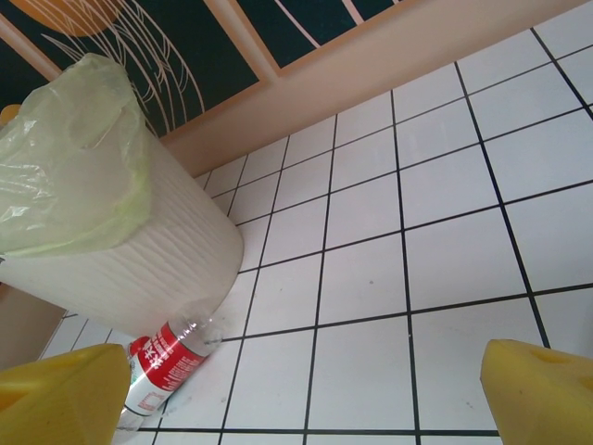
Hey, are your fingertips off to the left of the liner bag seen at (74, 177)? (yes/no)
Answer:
no
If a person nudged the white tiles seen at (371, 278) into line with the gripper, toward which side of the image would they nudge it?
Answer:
left
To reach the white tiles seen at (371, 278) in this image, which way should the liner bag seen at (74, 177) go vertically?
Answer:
down
